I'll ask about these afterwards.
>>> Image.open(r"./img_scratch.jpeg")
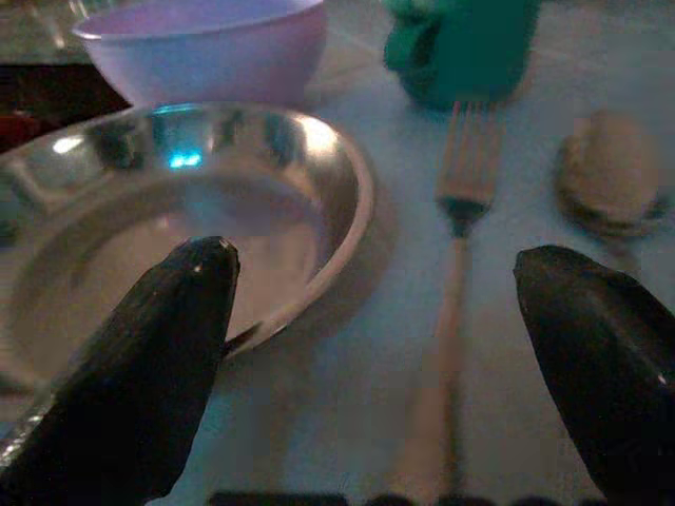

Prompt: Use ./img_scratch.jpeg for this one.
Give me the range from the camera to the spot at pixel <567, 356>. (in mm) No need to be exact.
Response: 78

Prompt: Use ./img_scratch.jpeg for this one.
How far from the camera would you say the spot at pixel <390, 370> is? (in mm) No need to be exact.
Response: 113

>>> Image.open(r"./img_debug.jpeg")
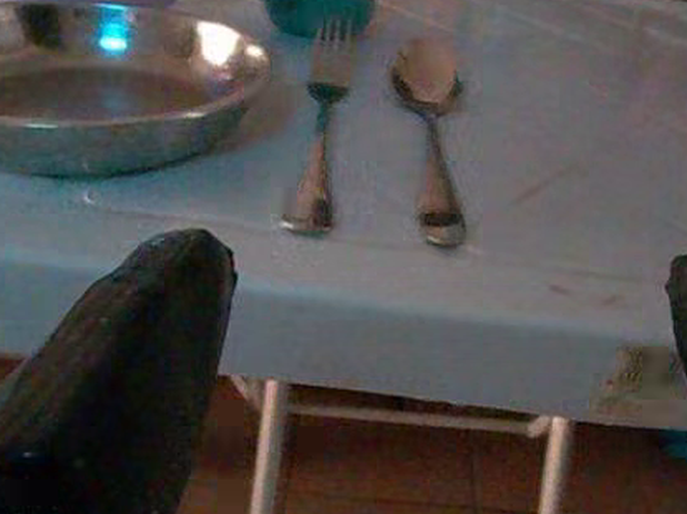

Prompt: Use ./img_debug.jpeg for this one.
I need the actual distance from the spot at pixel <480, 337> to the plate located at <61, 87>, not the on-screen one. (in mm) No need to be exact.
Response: 222

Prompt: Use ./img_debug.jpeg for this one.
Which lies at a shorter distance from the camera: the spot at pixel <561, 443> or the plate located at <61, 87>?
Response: plate located at <61, 87>

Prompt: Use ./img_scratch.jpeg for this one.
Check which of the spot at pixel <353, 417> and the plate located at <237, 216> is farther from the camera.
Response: plate located at <237, 216>

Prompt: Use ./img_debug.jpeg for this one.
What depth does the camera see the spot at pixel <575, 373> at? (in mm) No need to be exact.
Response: 216

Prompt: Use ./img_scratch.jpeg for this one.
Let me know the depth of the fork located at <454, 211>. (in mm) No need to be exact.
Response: 164

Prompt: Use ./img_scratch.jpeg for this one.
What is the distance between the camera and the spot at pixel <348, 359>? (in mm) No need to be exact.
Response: 117

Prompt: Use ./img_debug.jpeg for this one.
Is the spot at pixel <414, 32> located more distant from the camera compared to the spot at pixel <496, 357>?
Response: yes

